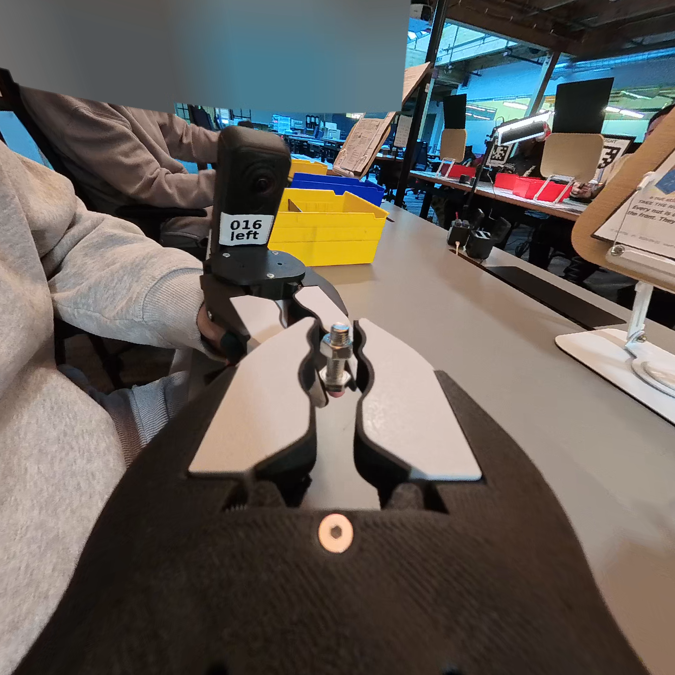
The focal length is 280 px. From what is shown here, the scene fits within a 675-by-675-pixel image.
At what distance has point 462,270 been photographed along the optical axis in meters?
0.626

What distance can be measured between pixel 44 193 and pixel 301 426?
1.246ft

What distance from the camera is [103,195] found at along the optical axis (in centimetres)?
86.2

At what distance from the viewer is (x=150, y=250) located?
300 millimetres

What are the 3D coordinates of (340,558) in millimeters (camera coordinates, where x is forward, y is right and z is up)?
(47, 1, -37)

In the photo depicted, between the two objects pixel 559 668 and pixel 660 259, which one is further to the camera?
pixel 660 259

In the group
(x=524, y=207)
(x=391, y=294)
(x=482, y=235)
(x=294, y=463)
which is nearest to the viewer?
(x=294, y=463)

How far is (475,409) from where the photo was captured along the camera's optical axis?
0.268 ft

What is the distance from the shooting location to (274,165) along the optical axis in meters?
0.184

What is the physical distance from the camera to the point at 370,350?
106 mm

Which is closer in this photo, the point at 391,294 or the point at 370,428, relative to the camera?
the point at 370,428

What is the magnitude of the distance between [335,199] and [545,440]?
624 millimetres

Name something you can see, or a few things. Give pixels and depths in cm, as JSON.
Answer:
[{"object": "nut", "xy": [334, 351], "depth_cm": 14.2}]

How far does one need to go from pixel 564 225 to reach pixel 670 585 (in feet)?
6.640

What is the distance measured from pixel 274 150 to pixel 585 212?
0.408 meters

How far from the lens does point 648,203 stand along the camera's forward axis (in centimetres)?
31.0

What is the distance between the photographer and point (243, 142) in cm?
16.7

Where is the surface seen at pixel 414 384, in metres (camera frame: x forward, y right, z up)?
(0.090, 0.025, -0.015)
